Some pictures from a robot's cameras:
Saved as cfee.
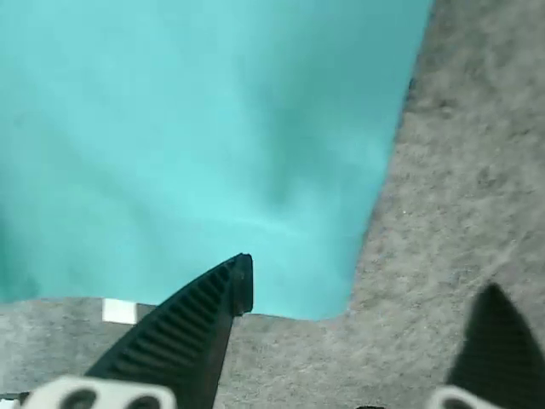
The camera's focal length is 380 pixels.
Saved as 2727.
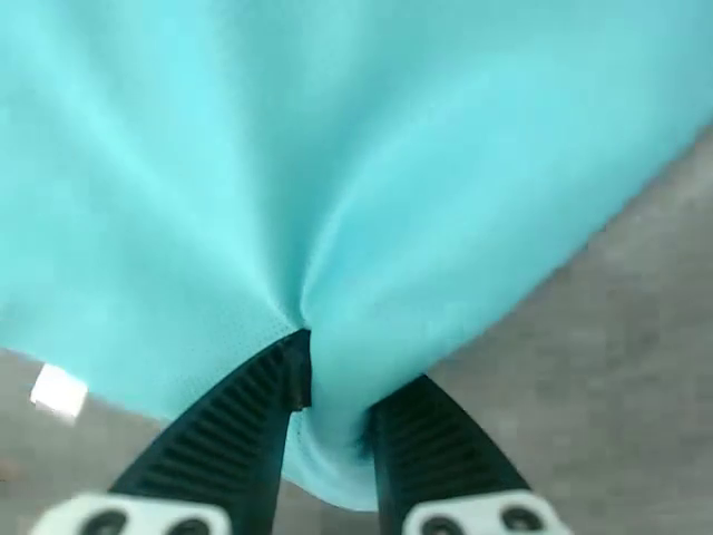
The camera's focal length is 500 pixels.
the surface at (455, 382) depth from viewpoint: 14 centimetres
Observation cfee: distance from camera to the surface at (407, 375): 24 centimetres
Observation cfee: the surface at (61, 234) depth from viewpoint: 18 centimetres
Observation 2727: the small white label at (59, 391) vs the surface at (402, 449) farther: The small white label at (59, 391)
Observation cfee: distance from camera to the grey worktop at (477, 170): 17 centimetres
